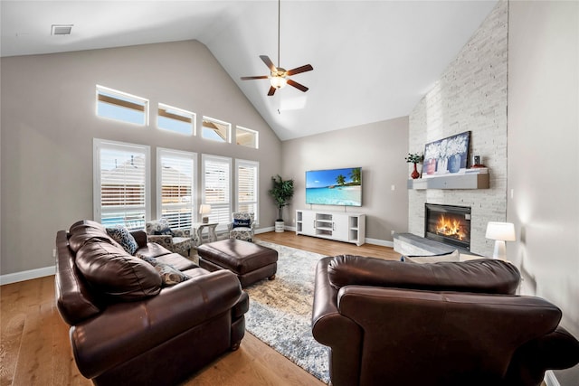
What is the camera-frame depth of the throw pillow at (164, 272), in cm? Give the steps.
Edges: (137, 255), (185, 280)
Physical size across the view ~ 40.2 cm
Size in the image = sqrt((185 - 137)**2 + (280 - 255)**2) = 54 px
Focal length ~ 210 px
Depth = focal length * physical size / size in the image = 210 * 40.2 / 54 = 156.3 cm
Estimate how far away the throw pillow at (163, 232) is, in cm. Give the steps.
Edges: (153, 231), (173, 233)
Physical size across the view ~ 35.8 cm
Size in the image = sqrt((173 - 153)**2 + (233 - 231)**2) = 20 px
Depth = focal length * physical size / size in the image = 210 * 35.8 / 20 = 375.9 cm
